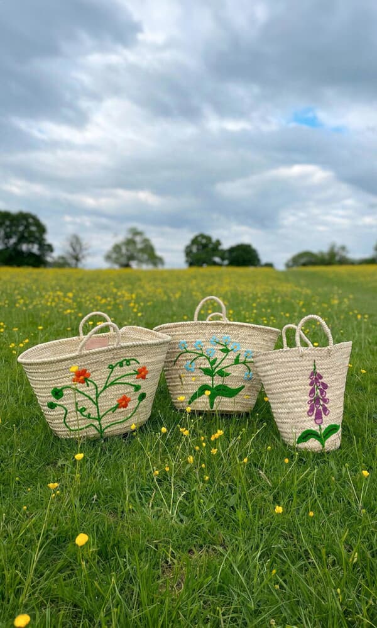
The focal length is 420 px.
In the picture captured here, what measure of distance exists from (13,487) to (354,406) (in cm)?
237

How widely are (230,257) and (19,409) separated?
235 feet

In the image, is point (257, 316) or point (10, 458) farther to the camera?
point (257, 316)

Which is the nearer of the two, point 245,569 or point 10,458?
point 245,569

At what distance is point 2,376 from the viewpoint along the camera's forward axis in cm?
352

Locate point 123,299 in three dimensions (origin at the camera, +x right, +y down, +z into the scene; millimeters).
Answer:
(-1258, -274, 8086)

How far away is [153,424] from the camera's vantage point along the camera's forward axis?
2920mm

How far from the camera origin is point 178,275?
747 inches

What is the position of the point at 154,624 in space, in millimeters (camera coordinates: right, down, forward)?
(-120, 1085, 1463)

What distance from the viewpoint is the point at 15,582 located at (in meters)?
1.62

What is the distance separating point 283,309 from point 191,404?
4642 mm

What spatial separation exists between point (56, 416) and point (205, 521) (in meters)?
1.15

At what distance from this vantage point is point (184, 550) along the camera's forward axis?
5.93 ft

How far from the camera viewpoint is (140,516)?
194cm

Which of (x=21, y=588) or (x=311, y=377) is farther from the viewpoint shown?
(x=311, y=377)

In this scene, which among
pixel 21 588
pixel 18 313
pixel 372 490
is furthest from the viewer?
pixel 18 313

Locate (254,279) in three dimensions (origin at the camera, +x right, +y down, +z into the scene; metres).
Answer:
(2.68, -1.40, 17.05)

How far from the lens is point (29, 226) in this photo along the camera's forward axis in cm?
5753

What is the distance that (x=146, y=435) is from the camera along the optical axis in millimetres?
2680

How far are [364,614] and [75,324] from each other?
4551 mm

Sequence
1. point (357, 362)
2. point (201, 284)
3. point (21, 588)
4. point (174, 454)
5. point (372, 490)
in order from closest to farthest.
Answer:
point (21, 588), point (372, 490), point (174, 454), point (357, 362), point (201, 284)

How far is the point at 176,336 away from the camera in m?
3.00

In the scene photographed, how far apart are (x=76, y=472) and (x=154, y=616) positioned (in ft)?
2.62
